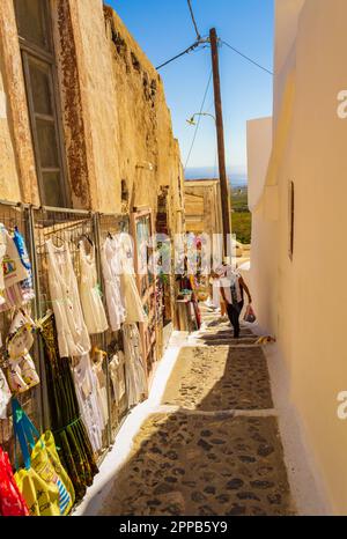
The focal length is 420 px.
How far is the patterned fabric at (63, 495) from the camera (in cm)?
302.9
